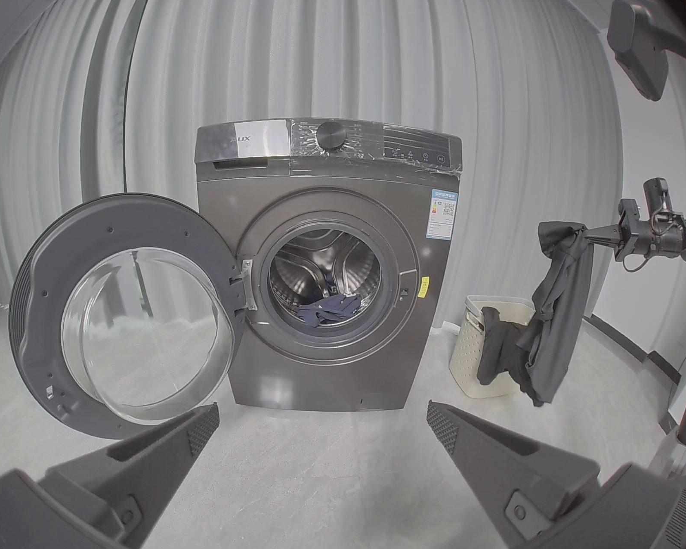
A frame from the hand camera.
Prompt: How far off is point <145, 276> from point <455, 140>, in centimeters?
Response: About 66.9 centimetres.

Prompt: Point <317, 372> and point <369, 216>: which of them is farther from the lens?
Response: Point <317, 372>.

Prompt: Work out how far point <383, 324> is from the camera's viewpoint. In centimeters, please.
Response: About 58.5 centimetres.

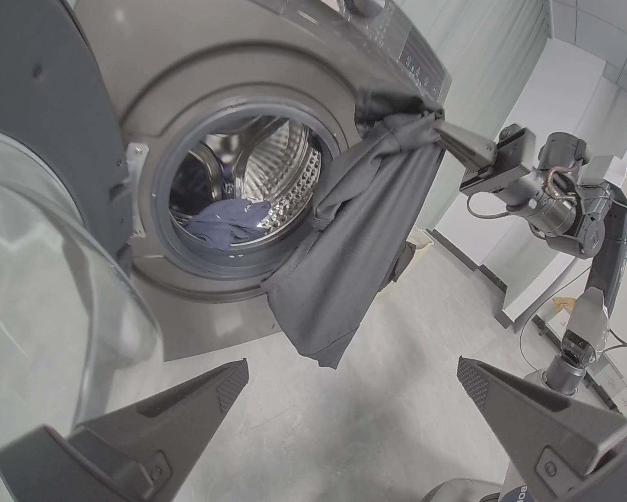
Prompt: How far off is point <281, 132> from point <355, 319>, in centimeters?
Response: About 52.8 centimetres.

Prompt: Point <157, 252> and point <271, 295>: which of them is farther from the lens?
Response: Point <157, 252>.

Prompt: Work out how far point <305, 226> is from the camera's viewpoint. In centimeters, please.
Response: About 50.3 centimetres.

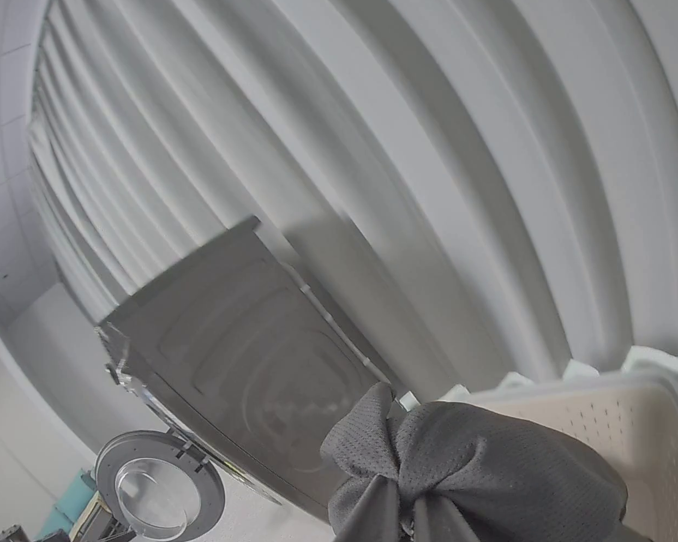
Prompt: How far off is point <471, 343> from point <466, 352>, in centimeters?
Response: About 3.0 centimetres.

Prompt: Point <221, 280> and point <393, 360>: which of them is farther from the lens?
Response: Point <393, 360>.

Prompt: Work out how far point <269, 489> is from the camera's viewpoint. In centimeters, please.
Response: About 45.5 centimetres.

